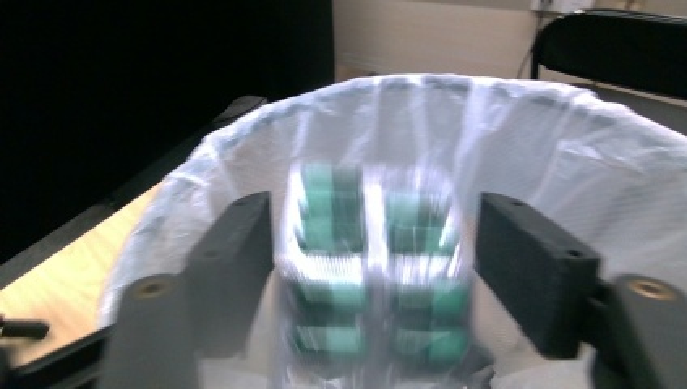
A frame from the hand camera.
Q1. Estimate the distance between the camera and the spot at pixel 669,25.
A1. The spot at pixel 669,25 sits about 75.7 cm away.

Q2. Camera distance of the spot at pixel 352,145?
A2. About 23.1 cm.

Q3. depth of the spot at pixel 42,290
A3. Depth: 46.5 cm.

